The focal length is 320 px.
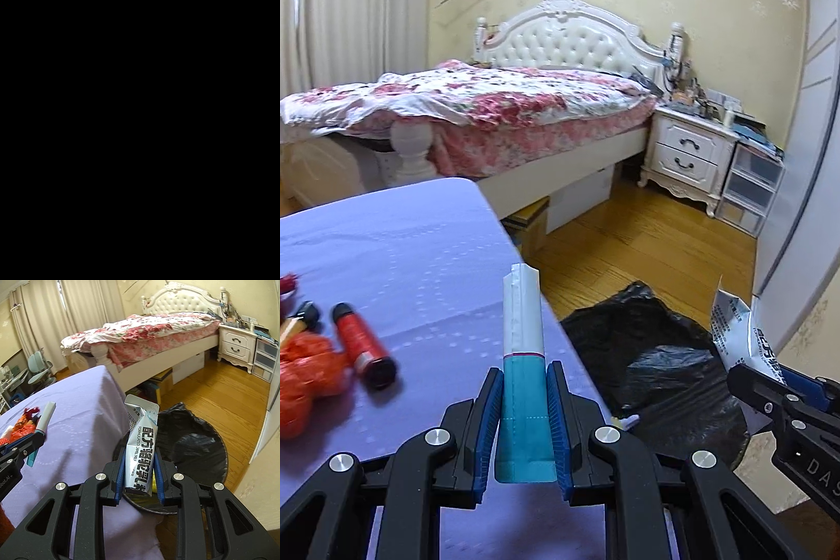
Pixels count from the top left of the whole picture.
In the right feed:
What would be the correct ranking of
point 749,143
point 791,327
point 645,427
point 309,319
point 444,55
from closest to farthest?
1. point 309,319
2. point 645,427
3. point 791,327
4. point 749,143
5. point 444,55

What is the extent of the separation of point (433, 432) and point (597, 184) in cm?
158.5

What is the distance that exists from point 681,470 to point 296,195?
90.91 inches

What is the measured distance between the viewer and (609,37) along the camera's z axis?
1.817 m

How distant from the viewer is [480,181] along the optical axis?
82.6 cm

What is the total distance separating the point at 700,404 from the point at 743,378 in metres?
0.252

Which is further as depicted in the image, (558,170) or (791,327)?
(558,170)

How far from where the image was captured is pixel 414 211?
0.312 metres

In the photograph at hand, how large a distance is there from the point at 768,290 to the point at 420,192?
1311 mm

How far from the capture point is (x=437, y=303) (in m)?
0.214

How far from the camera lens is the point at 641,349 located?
16.95 inches

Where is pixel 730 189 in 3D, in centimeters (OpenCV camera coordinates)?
(106.7, -56.3, 171.3)

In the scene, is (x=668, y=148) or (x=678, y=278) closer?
(x=678, y=278)

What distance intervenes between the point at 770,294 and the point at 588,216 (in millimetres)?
938

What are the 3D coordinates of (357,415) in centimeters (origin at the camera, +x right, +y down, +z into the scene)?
(-11.3, 7.6, 14.0)

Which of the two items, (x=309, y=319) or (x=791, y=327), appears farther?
(x=791, y=327)

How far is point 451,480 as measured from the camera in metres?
0.060

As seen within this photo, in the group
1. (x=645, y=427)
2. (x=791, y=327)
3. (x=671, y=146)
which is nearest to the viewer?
(x=645, y=427)

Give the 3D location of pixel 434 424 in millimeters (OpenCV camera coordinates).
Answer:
(-65, 77, 147)

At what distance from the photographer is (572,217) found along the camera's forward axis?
1502 millimetres

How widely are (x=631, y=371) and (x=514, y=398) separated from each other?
34.4cm

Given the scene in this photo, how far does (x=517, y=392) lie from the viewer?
0.360ft

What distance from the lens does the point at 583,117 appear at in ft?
3.485
